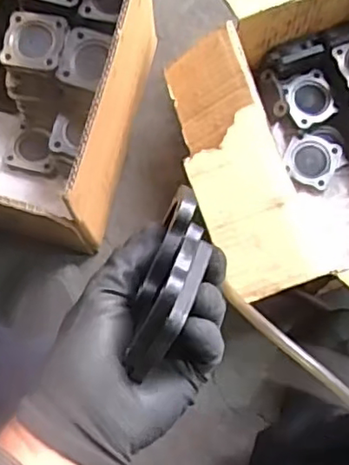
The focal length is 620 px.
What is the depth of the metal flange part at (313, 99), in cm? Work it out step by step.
Edges: (298, 75), (319, 123)
Real size ≈ 7.0 cm
Apparent size = sqrt((319 - 298)^2 + (123 - 75)^2) = 52 px
Distance from the camera = focal length * real size / apparent size = 620 * 7.0 / 52 = 83.5 cm
